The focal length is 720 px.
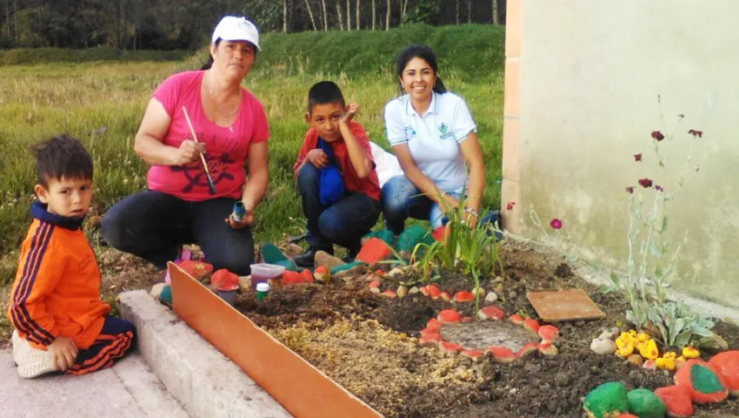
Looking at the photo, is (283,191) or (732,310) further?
(283,191)

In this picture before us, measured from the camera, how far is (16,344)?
2693 mm

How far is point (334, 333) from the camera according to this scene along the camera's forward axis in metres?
2.51

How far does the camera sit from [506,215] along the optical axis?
3625 millimetres

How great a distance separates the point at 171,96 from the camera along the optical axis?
335cm

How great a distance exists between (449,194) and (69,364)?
198cm

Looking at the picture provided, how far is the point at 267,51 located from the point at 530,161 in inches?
527

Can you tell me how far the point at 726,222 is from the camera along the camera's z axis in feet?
8.41

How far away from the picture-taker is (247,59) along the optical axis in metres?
3.32

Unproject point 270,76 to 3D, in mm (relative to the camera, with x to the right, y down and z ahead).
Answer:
(-1770, -2378, 12852)

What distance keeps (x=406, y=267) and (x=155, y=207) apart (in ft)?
4.03

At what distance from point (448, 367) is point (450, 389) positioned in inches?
6.4

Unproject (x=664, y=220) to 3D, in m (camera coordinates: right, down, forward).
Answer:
(0.92, 0.04, 2.23)

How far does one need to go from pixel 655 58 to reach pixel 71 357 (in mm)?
2443

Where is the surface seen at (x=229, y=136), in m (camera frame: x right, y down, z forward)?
(-0.66, -0.34, 3.39)

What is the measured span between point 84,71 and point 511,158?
1133cm

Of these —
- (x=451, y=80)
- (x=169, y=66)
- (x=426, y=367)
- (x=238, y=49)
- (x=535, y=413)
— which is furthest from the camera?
(x=169, y=66)

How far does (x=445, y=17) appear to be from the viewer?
2381 cm

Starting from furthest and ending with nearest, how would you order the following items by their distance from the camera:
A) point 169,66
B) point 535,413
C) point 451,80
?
1. point 169,66
2. point 451,80
3. point 535,413

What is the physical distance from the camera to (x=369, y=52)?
48.0ft

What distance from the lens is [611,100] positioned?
9.55 ft

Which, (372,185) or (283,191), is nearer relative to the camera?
(372,185)

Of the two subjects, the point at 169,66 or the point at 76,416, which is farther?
the point at 169,66
